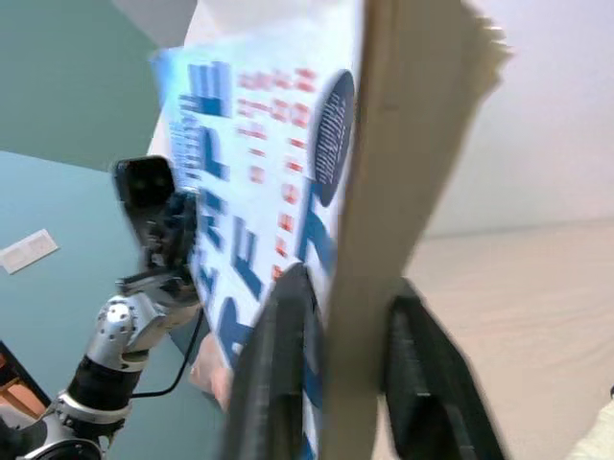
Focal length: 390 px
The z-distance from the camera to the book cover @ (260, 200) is 15.0 centimeters.
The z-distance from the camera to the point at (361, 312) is 8.0 centimeters.
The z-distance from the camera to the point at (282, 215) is 13.3 centimeters.
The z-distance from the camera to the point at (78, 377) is 35.7 centimeters.
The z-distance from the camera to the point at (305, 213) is 11.6 centimeters.
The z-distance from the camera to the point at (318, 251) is 10.5 centimeters.
